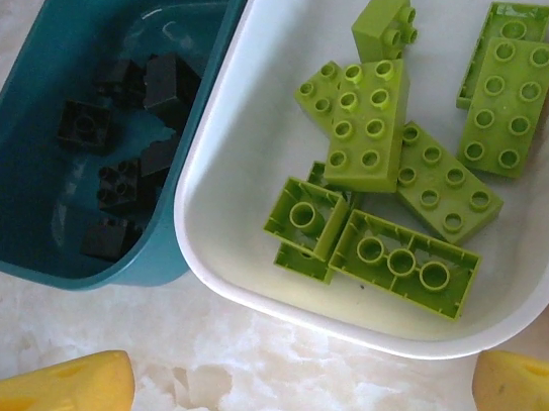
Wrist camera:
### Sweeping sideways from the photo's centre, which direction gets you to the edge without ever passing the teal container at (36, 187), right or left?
Right

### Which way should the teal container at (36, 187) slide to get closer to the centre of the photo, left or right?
Right

